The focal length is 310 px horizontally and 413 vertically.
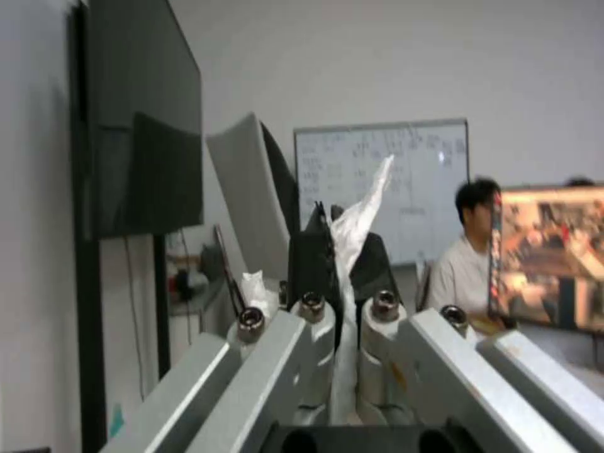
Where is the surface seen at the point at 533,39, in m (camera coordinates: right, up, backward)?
(2.050, 1.258, -2.713)

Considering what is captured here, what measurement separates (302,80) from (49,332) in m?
2.30

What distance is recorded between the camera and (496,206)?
111.9cm

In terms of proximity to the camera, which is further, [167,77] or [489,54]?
[489,54]

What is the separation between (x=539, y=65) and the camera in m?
2.72

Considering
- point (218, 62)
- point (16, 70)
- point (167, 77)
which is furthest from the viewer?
point (218, 62)

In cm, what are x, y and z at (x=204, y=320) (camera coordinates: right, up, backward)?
(-58.8, -41.3, -178.6)

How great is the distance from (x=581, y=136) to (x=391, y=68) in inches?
70.93

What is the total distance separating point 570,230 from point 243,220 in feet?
4.58

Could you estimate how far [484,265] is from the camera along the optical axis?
1794mm

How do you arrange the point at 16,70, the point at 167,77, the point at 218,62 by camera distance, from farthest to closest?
the point at 218,62
the point at 167,77
the point at 16,70

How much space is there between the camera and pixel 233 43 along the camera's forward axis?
8.490 ft

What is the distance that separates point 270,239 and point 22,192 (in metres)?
1.05

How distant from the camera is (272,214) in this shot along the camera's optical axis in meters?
1.53

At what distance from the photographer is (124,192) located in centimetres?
71.0

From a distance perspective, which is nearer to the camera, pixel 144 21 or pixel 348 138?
pixel 144 21

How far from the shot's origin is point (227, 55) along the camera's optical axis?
2.59 meters

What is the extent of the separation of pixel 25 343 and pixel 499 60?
11.090 feet

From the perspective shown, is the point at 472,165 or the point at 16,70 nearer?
the point at 16,70

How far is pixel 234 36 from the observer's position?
2.59 metres

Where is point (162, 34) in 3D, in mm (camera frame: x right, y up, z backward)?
(-459, 466, -979)

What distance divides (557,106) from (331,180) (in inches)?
83.37

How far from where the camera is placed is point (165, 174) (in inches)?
39.35
